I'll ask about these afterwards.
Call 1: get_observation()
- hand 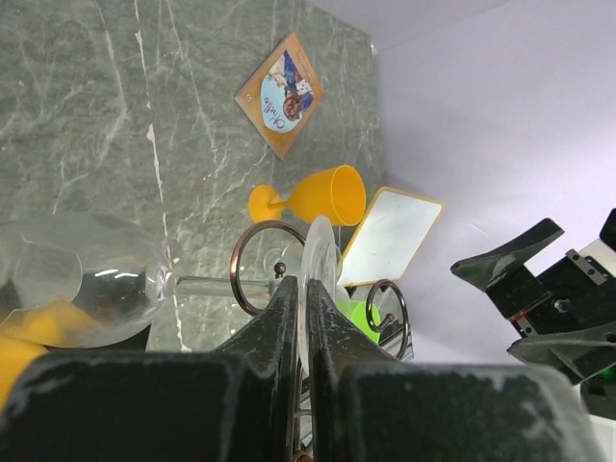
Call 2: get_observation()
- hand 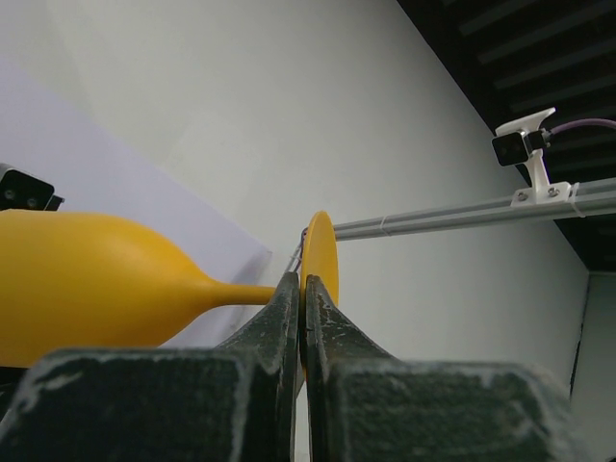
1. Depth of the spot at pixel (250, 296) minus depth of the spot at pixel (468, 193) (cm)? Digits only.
-148.2
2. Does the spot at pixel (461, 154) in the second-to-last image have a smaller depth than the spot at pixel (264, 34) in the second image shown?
Yes
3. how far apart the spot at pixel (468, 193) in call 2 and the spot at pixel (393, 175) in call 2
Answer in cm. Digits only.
47.4
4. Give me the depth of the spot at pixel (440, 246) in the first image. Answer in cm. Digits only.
90.6
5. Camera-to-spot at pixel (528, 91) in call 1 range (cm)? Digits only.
75.5
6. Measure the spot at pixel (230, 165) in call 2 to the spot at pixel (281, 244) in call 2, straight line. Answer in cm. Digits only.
26.6
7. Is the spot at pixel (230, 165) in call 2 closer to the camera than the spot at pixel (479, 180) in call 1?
No
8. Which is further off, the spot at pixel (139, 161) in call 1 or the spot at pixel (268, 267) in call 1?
spot at pixel (268, 267) in call 1
